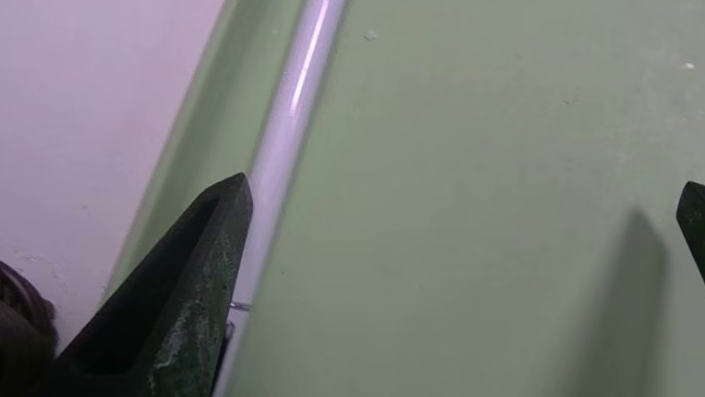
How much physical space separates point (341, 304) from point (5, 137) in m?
0.098

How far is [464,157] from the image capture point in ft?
0.446

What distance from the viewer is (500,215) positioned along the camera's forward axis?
132 mm

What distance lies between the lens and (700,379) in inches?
4.71

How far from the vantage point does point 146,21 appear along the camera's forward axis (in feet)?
0.517

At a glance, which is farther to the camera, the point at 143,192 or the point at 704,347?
the point at 143,192

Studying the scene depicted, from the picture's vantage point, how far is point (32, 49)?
16.2 centimetres

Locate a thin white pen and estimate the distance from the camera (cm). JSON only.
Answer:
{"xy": [291, 116], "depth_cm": 14.1}

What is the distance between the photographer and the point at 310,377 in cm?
13.3

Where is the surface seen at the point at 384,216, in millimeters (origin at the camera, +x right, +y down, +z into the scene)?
(8, 4, 136)

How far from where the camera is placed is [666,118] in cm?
13.0

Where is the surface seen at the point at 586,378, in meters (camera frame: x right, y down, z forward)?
(0.053, 0.041, 0.124)

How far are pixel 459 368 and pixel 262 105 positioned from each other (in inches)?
3.09

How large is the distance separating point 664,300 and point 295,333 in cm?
8.6

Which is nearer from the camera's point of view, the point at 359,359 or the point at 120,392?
the point at 120,392

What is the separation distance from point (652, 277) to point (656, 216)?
0.048 feet

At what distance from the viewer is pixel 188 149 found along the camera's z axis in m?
0.143
